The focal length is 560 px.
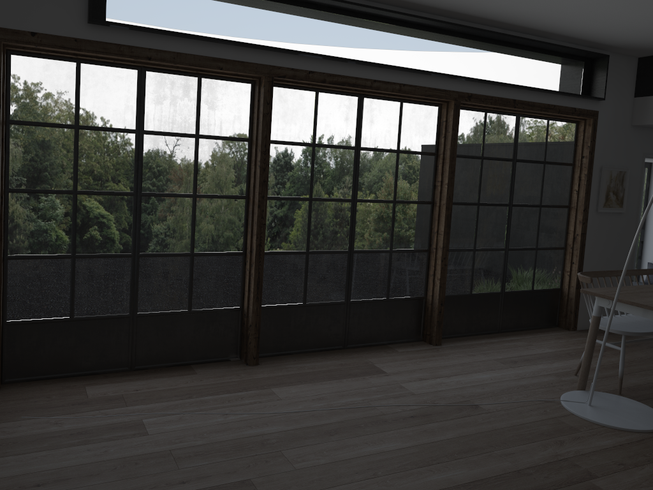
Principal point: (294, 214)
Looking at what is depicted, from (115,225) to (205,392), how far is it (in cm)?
129

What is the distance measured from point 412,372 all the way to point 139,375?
2040 millimetres

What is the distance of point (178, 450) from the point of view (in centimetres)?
296

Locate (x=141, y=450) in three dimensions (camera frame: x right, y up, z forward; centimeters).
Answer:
(-79, -123, 295)

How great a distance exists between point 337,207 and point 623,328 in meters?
2.34

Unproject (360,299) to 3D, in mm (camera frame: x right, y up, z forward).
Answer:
(573, -726, 4830)

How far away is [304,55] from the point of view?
13.8ft

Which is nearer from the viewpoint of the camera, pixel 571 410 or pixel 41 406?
pixel 41 406

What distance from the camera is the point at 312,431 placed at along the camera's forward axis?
3.26 m

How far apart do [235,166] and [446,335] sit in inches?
103

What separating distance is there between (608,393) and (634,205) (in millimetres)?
2738

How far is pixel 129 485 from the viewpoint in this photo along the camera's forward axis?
8.59 feet

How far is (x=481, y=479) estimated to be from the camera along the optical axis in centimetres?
284

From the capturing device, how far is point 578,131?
575 centimetres

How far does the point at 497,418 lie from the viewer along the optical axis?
358 centimetres

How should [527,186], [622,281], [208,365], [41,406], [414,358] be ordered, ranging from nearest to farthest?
[41,406], [622,281], [208,365], [414,358], [527,186]

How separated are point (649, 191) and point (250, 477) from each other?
6.53 metres

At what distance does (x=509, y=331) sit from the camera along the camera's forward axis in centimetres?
562

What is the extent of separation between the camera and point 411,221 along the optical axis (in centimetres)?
498

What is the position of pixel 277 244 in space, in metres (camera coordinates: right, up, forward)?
(-0.13, -0.24, 4.44)

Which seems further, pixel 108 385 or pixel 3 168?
pixel 108 385

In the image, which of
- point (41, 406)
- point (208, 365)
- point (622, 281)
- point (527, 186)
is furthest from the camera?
point (527, 186)

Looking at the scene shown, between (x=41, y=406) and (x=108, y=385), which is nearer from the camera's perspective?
(x=41, y=406)
